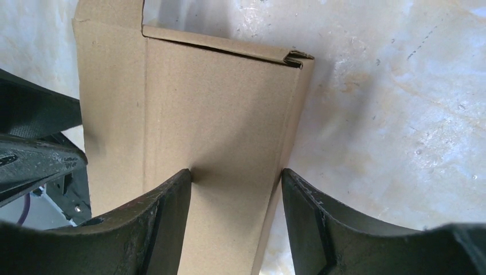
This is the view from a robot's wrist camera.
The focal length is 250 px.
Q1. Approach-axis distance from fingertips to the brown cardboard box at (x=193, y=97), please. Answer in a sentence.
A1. Along the tool axis, the brown cardboard box sits beyond the tool tip by 25mm.

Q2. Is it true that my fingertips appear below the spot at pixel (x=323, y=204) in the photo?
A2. No.

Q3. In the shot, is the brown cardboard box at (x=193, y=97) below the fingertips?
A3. No.

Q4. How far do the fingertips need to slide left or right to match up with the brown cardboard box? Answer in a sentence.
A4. I need to move sideways to line up with the brown cardboard box, and the move is 23mm left.

